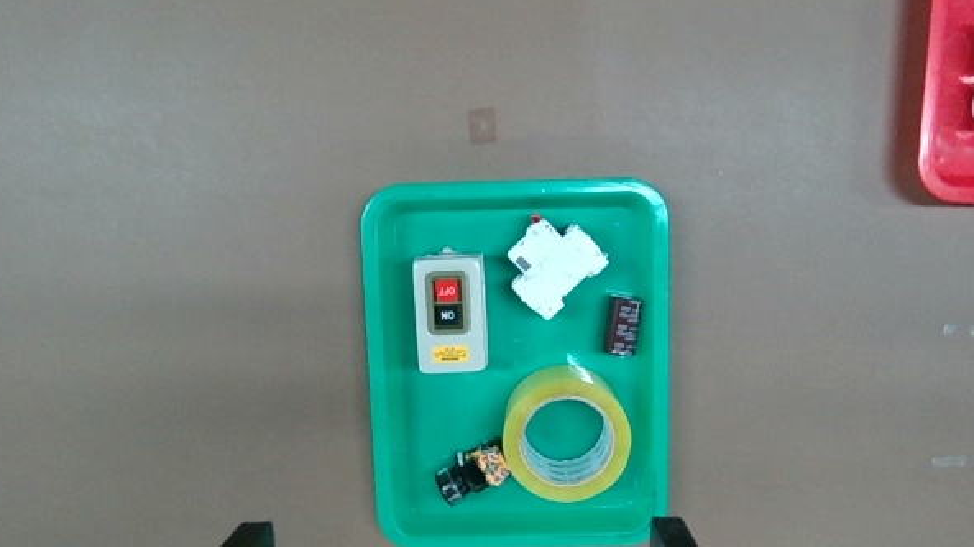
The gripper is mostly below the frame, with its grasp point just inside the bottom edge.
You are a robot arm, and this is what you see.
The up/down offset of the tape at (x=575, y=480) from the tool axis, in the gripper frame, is 13.7 cm down.
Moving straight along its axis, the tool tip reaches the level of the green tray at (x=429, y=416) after 42.0 cm.
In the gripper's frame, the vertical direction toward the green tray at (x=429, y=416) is down.
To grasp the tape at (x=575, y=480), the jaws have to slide right.
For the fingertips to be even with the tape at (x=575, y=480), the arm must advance 38.1 cm.
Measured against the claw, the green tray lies left.
